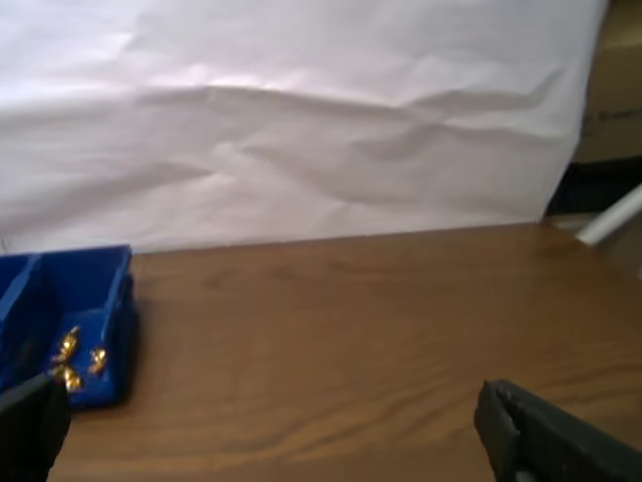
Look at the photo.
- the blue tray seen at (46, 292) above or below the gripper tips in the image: above
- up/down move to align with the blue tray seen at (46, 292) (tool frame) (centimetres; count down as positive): 18.6
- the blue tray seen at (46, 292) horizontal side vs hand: left
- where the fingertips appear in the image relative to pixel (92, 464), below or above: above
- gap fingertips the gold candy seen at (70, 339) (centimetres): 40.8
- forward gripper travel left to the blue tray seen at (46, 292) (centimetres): 30.0
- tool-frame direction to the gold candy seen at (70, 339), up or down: down
